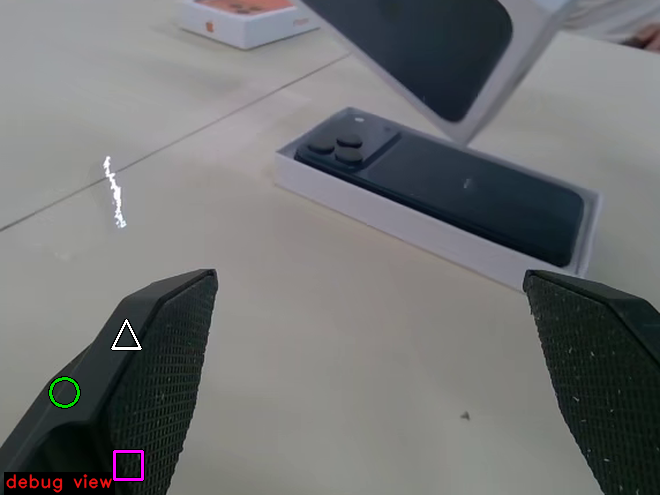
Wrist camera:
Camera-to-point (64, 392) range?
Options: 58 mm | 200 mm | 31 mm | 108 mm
58 mm
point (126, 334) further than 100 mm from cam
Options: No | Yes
No
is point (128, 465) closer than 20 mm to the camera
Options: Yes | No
No
